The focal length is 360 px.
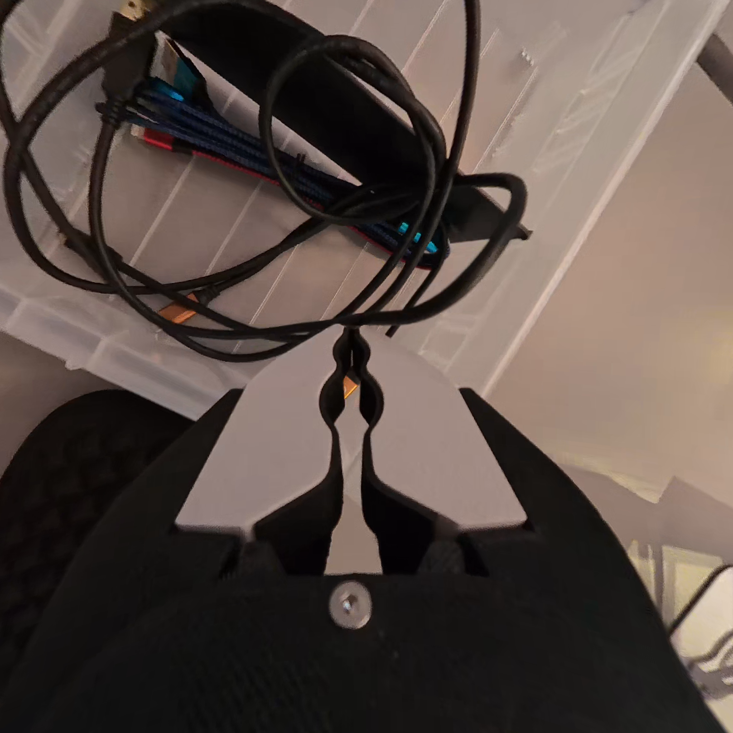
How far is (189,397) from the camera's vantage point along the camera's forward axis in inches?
6.57

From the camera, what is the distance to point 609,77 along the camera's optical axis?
0.558 ft

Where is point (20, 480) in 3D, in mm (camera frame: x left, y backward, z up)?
(174, -180, -56)

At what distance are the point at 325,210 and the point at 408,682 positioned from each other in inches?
7.15

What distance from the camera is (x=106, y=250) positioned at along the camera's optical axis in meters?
0.157

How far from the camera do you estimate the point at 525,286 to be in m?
0.152

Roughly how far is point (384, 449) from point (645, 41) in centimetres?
21.9

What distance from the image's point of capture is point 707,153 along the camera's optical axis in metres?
0.273

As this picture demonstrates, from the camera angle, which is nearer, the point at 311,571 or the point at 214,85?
the point at 214,85

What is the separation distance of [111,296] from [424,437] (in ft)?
0.634

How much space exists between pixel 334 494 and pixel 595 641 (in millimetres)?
44

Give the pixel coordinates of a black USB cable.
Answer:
(223,291)

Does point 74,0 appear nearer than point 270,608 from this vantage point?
No

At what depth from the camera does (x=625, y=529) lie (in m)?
0.328

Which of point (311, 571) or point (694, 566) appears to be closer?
point (311, 571)

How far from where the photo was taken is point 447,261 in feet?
0.697

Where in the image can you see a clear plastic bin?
(63,315)

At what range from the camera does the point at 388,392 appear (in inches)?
3.78

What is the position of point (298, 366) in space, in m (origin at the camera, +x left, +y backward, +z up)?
(0.020, -0.105, 0.000)
